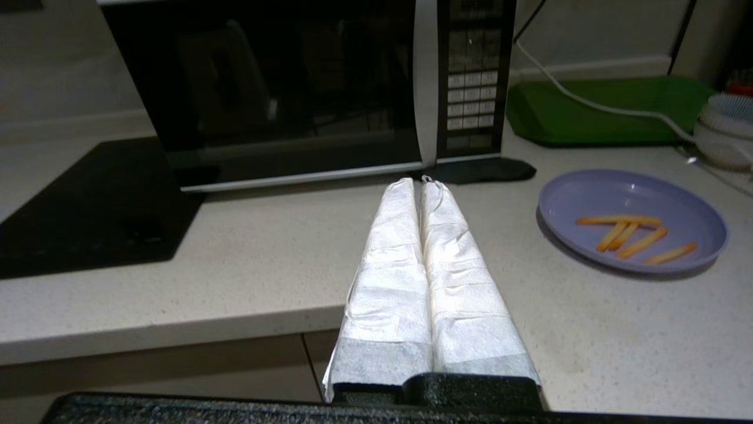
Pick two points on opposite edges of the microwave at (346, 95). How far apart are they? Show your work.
True span ~ 47.9 cm
Edges: (140, 95), (505, 95)
Apparent span = 505 - 140 = 365 px
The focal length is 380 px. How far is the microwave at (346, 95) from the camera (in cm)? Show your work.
Distance from the camera = focal length * true span / apparent span = 380 * 47.9 / 365 = 49.9 cm
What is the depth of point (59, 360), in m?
0.421
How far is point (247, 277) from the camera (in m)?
0.449
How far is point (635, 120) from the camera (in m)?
0.657
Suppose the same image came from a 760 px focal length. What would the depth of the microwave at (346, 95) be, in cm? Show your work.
Distance from the camera = focal length * true span / apparent span = 760 * 47.9 / 365 = 99.7 cm
